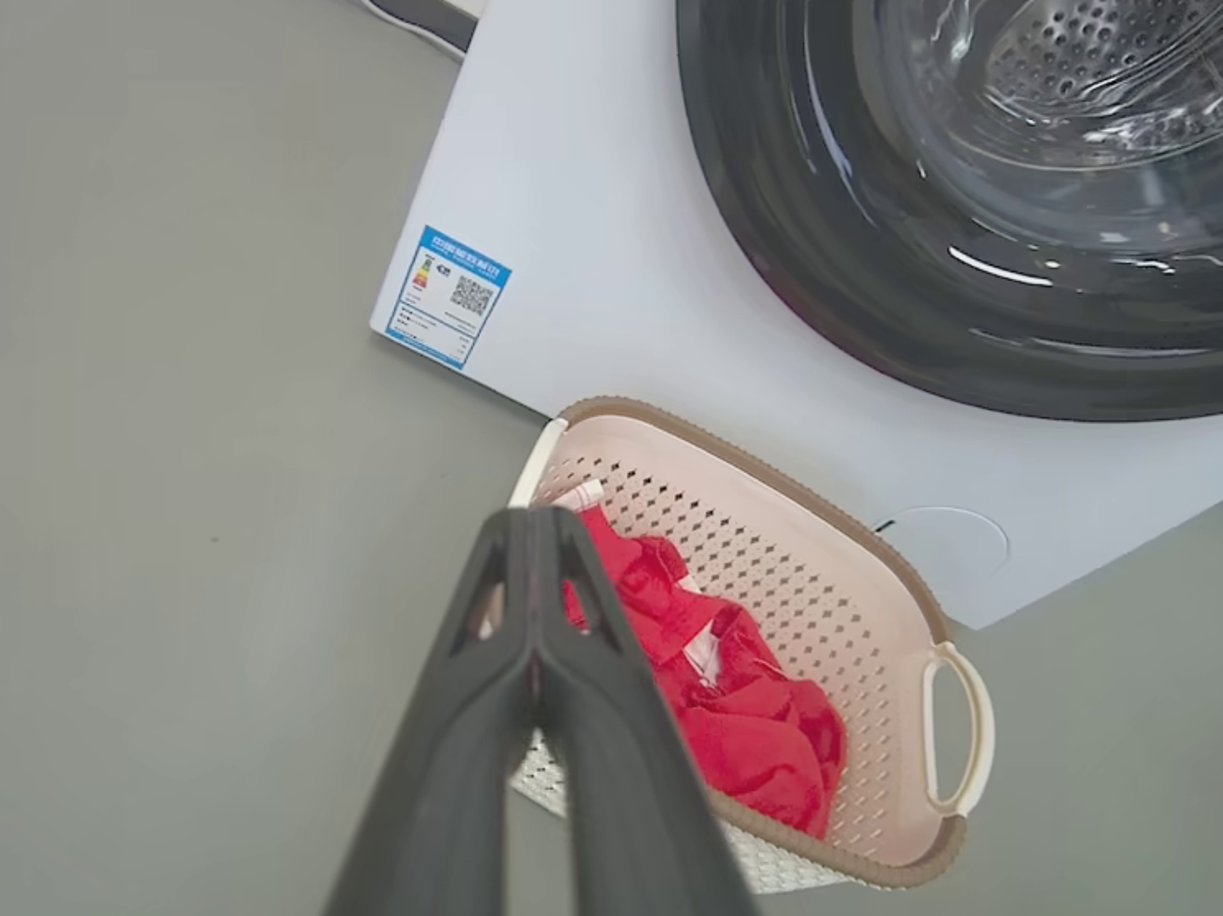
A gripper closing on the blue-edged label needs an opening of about six centimetres.
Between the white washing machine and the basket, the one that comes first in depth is the white washing machine.
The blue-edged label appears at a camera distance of fifty-six centimetres.
